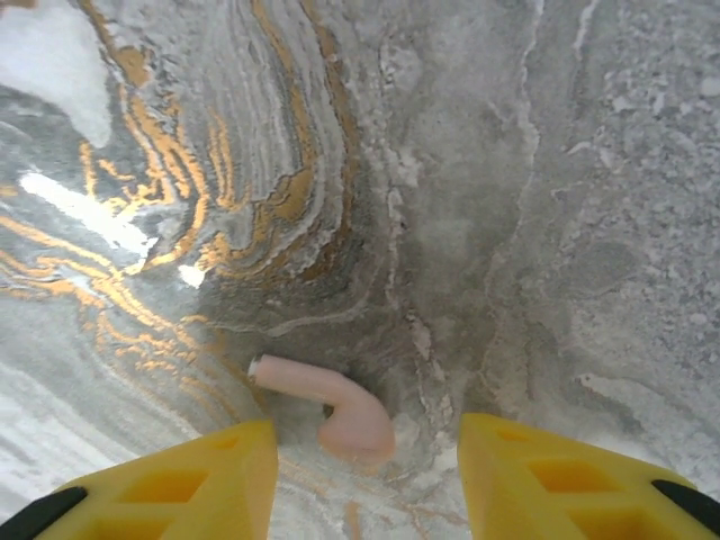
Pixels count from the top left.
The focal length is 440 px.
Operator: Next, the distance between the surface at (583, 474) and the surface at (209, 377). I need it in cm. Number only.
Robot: 7.1
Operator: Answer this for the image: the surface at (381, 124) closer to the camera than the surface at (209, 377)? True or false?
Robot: True.
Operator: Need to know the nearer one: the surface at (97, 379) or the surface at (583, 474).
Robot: surface at (583, 474)
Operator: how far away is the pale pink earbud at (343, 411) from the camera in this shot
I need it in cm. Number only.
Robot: 9.0
